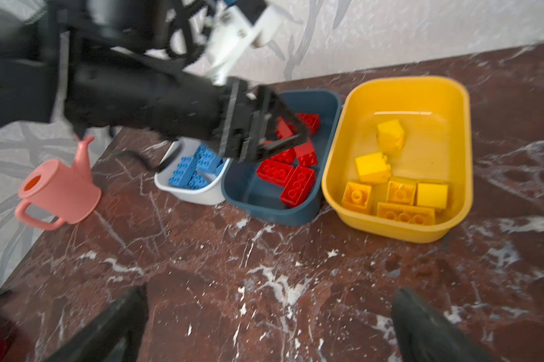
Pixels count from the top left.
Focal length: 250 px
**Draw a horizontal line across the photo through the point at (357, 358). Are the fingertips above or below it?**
above

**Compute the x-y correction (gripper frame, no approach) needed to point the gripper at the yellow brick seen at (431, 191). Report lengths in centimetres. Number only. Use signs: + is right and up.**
21.1, -9.5

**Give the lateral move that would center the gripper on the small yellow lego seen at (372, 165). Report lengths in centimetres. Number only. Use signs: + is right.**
15.3

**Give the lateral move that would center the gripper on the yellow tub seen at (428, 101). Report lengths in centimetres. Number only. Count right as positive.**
26.3

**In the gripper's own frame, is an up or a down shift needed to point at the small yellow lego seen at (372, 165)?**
down

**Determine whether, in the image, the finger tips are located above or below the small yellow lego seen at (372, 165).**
below

